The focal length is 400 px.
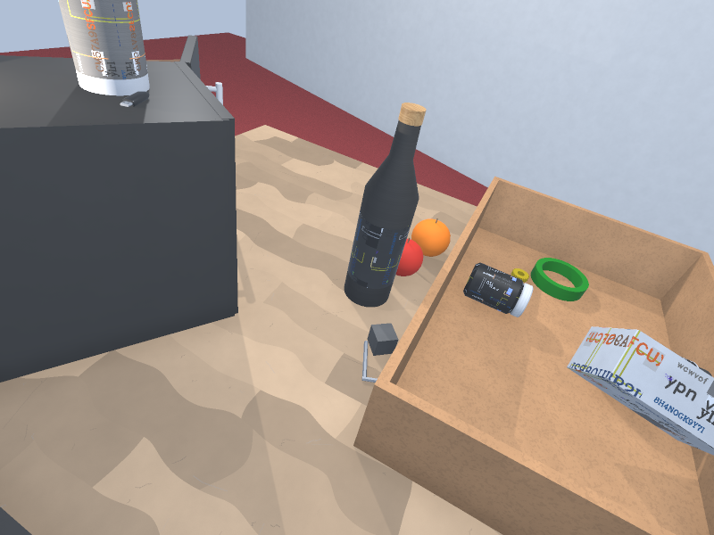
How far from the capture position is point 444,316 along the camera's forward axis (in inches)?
25.28

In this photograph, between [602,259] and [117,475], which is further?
[602,259]

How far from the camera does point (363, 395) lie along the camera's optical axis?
1.660ft

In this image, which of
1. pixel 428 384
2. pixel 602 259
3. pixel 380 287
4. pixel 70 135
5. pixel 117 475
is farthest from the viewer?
pixel 602 259

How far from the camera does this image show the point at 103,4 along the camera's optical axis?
34.7 centimetres

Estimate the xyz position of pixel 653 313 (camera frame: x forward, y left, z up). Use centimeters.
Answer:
(74.8, -55.8, -8.6)

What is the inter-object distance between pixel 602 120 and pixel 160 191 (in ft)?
8.99

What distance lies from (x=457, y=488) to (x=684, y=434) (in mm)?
270

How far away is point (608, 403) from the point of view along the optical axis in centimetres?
56.1

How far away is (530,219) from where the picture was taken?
2.702ft

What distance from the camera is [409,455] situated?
0.41 metres

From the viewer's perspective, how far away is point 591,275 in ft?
2.67

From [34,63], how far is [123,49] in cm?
13.0

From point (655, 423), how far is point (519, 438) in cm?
16.5

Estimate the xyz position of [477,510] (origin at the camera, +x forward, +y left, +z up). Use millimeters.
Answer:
(406, -124, -248)

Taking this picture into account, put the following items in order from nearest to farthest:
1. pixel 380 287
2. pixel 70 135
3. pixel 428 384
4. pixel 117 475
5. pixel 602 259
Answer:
pixel 70 135
pixel 117 475
pixel 428 384
pixel 380 287
pixel 602 259

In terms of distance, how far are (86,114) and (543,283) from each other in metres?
0.72

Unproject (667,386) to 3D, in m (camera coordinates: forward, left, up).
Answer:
(0.423, -0.330, -0.127)

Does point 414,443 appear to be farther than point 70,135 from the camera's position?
Yes

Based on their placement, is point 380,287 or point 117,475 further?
point 380,287

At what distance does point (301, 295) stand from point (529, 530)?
0.41 m

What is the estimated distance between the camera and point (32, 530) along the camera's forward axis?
0.34m

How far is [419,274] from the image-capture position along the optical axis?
2.363 feet
